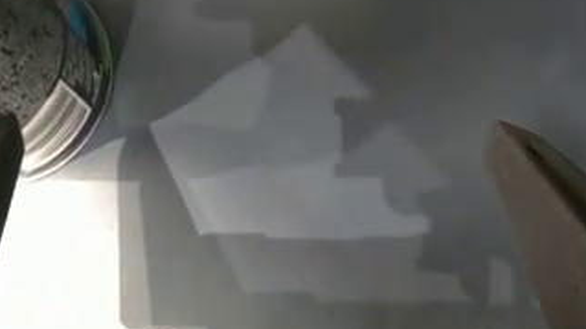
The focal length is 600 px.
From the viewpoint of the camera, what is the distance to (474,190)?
19.3cm

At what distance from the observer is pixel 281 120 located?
18.9 centimetres

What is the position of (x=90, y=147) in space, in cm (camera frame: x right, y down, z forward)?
(-6.3, -0.5, 17.9)

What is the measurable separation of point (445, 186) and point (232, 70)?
7.5cm

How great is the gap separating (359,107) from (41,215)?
0.341 feet

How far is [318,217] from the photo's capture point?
18.5 centimetres

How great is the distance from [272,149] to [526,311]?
0.292ft

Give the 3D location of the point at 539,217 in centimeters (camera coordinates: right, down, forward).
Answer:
(4.2, 0.9, 11.1)

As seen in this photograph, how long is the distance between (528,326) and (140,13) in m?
0.152

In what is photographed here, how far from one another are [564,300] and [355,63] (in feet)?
0.358

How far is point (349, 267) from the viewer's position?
0.183 meters

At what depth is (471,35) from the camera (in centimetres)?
20.1

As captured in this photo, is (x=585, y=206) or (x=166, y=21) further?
(x=166, y=21)

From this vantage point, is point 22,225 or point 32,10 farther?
point 22,225

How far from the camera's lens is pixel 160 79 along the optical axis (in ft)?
0.609

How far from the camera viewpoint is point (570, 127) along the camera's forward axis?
7.89 inches

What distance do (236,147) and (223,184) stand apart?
1.2cm

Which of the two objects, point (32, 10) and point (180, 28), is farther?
point (180, 28)

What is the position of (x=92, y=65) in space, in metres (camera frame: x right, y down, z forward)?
(-0.057, -0.028, 0.165)

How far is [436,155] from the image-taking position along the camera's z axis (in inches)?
7.60

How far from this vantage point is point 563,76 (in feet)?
0.666
